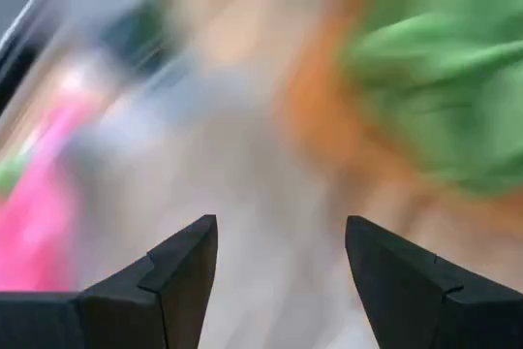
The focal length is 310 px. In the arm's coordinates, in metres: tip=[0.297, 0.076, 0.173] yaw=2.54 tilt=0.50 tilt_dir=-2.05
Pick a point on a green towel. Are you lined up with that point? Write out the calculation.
Green towel: at (453, 61)
Where the gripper would land: (282, 226)
Offset right in the picture ≈ 0.129 m
Offset up in the picture ≈ 0.121 m
Picture right, in the arm's axes = (cos(yaw), sin(yaw)) = (cos(2.54), sin(2.54)) = (-0.824, 0.566)
Picture up, in the arm's axes = (-sin(yaw), cos(yaw)) = (-0.566, -0.824)
Move = offset right * picture right + offset up * picture up = 0.129 * (-0.824, 0.566) + 0.121 * (-0.566, -0.824) = (-0.175, -0.027) m
New position = tip + move = (0.297, 0.076) + (-0.175, -0.027) = (0.122, 0.049) m
Distance to move = sqrt((-0.175)^2 + (-0.027)^2) = 0.177 m
Lined up (within 0.02 m)? 0.177 >= 0.02, so no
